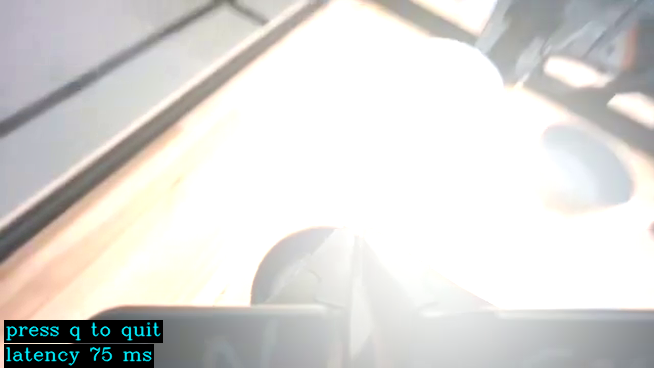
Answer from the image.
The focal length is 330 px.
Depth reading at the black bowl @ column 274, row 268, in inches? 14.3 inches
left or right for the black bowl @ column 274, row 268 Left
